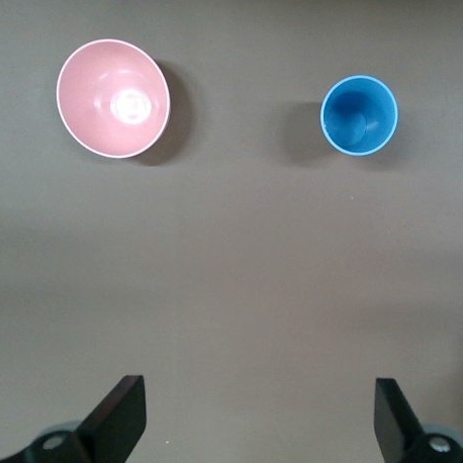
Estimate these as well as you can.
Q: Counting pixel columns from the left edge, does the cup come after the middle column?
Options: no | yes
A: yes
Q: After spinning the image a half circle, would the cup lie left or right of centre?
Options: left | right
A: left
